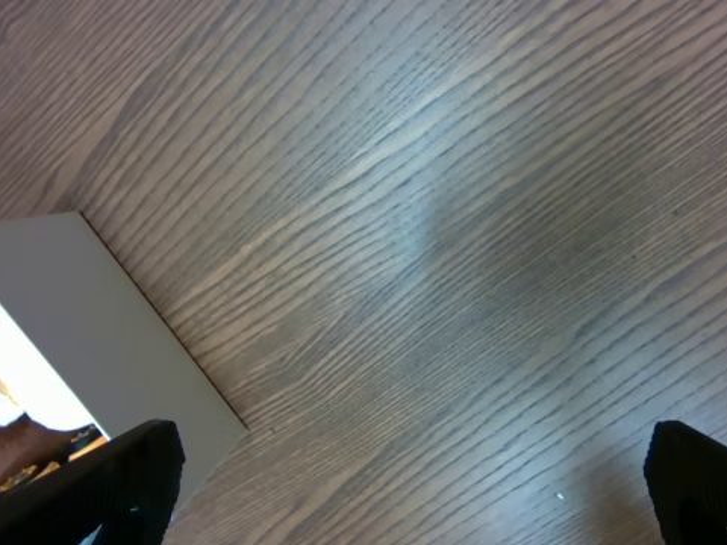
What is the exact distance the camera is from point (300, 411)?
13.65 inches

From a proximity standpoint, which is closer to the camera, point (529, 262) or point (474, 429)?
point (529, 262)

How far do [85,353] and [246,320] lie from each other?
0.306ft

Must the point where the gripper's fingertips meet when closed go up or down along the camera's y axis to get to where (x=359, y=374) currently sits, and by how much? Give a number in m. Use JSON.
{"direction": "down", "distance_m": 0.034}

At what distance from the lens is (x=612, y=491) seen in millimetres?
308

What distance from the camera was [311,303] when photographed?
0.327 m

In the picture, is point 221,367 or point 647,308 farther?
point 221,367

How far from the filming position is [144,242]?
344 mm

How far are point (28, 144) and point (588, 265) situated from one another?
37.3 centimetres

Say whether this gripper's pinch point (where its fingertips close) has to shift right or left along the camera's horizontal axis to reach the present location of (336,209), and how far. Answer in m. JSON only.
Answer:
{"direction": "left", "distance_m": 0.024}

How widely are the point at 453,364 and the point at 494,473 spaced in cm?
8.2

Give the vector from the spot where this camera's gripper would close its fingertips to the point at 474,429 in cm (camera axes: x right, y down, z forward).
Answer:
(6.6, 6.9, 22.6)

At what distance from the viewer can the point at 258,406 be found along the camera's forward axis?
0.353 meters

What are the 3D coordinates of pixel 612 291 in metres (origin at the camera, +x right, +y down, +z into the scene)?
(0.149, 0.011, 0.281)

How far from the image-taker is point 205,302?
34.4 cm

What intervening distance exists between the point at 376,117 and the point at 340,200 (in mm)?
55

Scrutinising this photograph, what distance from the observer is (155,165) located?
12.98 inches

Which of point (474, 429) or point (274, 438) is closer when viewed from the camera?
point (474, 429)

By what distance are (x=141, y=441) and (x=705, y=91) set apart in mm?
302

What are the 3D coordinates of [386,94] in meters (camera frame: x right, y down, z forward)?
(0.014, -0.104, 0.286)

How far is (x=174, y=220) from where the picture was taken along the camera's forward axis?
1.099 ft

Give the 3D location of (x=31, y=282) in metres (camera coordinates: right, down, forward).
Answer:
(-0.184, 0.005, 0.288)

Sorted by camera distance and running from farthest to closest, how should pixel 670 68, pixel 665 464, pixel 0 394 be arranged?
1. pixel 0 394
2. pixel 670 68
3. pixel 665 464

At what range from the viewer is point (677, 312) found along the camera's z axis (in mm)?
275

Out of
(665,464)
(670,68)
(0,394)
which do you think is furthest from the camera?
(0,394)

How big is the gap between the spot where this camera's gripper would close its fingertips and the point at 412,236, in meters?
0.216

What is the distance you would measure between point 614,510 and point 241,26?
1.268 ft
